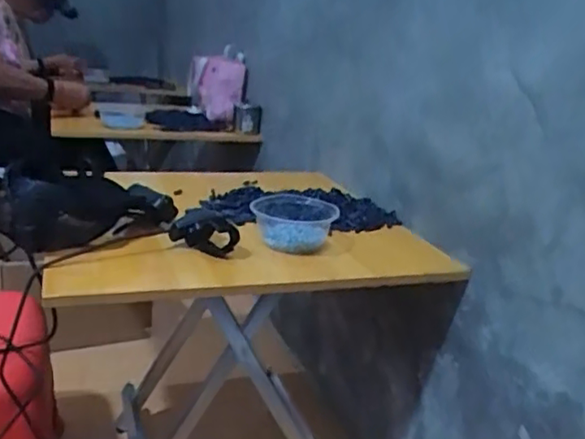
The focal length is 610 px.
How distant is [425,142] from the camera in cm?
117.0

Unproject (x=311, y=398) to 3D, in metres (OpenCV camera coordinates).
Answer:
(0.043, 0.405, 1.386)

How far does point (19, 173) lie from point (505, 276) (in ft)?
2.197

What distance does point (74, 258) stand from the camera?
2.691ft

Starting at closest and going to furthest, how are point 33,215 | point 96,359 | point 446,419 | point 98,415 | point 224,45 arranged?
point 33,215 → point 446,419 → point 98,415 → point 96,359 → point 224,45

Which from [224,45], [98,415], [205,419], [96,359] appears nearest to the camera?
[205,419]

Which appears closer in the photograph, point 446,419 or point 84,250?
point 84,250

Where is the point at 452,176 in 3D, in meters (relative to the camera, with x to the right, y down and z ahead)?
(0.271, -0.072, 1.035)

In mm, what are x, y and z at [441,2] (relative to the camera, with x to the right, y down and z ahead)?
(256, -371, 1050)

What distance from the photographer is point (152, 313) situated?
151.6 centimetres

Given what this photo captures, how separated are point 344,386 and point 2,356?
2.394ft

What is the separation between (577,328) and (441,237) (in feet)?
1.037

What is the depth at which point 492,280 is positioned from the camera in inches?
34.36

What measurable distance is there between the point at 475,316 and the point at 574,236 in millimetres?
199

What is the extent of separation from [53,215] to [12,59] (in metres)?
1.105

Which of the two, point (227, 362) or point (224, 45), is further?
point (224, 45)

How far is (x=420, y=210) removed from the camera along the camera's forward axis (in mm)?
1147

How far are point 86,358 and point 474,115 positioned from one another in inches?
42.98

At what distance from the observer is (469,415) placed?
36.45 inches

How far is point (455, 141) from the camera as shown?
41.08 inches

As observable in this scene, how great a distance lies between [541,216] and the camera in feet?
2.695

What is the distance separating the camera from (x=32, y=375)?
86.8 centimetres
